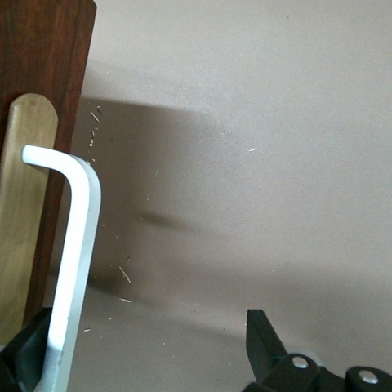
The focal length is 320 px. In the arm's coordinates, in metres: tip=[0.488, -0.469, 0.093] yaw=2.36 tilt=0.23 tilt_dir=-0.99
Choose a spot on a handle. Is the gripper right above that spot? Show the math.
Handle: at (74, 246)
Where the gripper would land: (190, 268)
Error right in the picture ≈ -0.019 m
Error up in the picture ≈ 0.046 m
Picture right, in the arm's axes = (cos(yaw), sin(yaw)) = (cos(2.36), sin(2.36)) = (-0.710, 0.704)
Picture up, in the arm's axes = (-sin(yaw), cos(yaw)) = (-0.704, -0.710)
Move = error right * picture right + error up * picture up = -0.019 * (-0.710, 0.704) + 0.046 * (-0.704, -0.710) = (-0.019, -0.046) m
Goal = tip + move = (0.488, -0.469) + (-0.019, -0.046) = (0.469, -0.515) m
Length of the move = sqrt((-0.019)^2 + (-0.046)^2) = 0.050 m
Lined up (within 0.02 m)? 0.050 >= 0.02, so no
